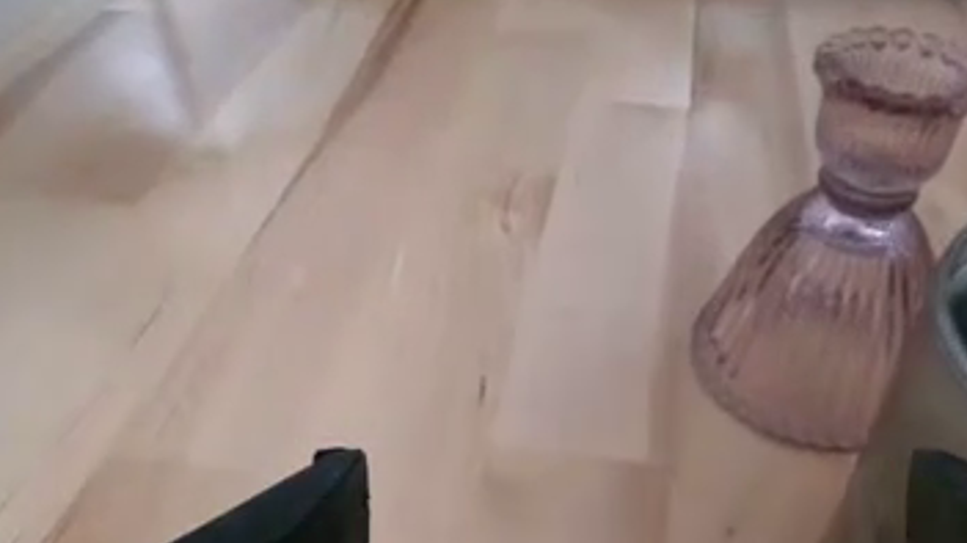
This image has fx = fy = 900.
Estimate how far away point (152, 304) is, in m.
0.265
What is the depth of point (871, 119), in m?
0.198
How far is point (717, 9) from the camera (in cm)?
44.6
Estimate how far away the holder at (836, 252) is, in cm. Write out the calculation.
True size ≈ 10.5 cm
Opposite edges: (760, 431), (923, 34)
Size in the image = √((923 - 760)² + (431 - 34)²) = 429 px
Depth = focal length × true size / size in the image = 900 × 10.5 / 429 = 22.0 cm
